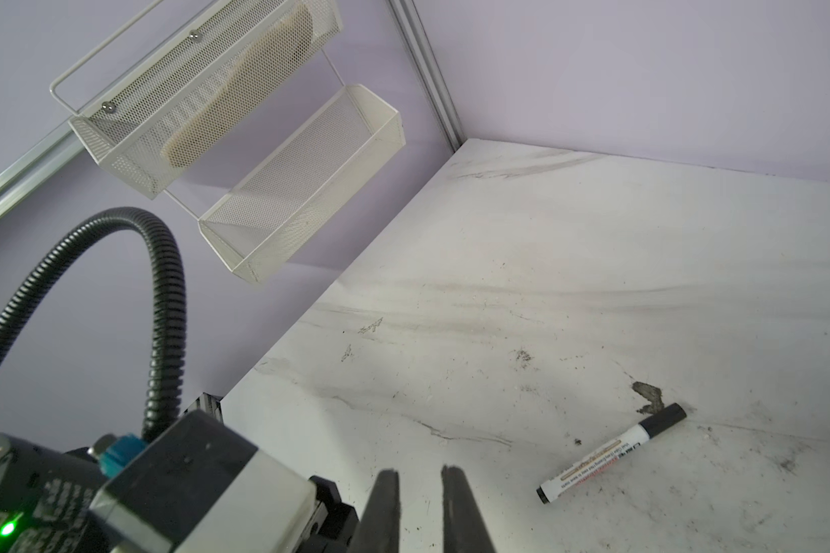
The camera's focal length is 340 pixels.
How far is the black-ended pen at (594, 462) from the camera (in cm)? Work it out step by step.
Physical span ≈ 13.7 cm
Opposite edges: (539, 497), (681, 407)
Span in pixels = √((681 − 539)² + (497 − 407)²) = 168 px
Depth = focal length × physical span ÷ span in pixels = 340 × 13.7 ÷ 168 = 27.7 cm
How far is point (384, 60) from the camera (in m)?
0.621
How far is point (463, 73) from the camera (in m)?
0.615
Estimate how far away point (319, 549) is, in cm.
14.4
